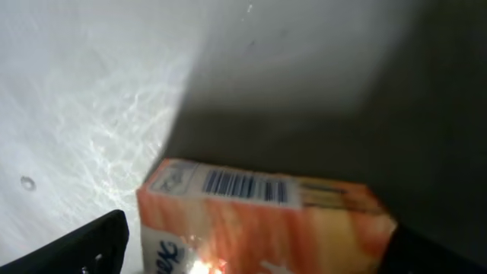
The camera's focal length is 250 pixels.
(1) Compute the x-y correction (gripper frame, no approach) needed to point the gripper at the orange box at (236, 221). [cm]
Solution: 0.2 cm to the left and 2.0 cm up to line up with the orange box.
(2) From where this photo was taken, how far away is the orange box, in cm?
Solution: Close to 7.1 cm.
